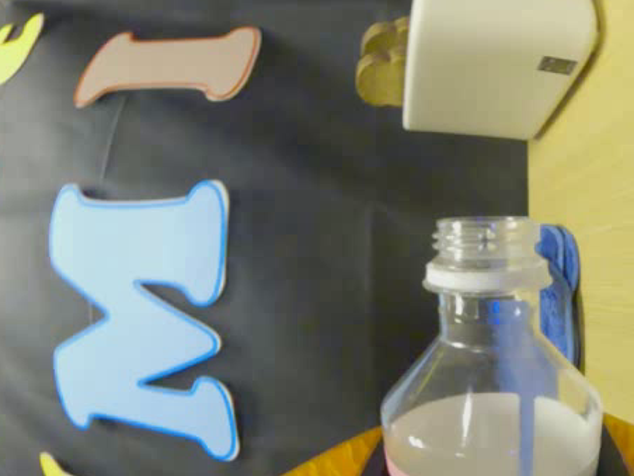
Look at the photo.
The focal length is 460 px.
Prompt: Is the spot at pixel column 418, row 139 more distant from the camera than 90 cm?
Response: no

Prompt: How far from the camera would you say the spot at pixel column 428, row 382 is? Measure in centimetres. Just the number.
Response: 10.5

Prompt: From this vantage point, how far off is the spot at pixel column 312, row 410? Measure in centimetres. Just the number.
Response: 51.2

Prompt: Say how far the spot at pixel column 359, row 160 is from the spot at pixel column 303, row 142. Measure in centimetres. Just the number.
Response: 8.1

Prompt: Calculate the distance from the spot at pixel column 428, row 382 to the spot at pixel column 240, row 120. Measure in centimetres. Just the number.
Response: 56.2

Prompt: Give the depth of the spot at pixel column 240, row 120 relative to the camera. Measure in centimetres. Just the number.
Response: 60.3

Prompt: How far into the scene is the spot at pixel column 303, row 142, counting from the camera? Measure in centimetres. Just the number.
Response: 57.8

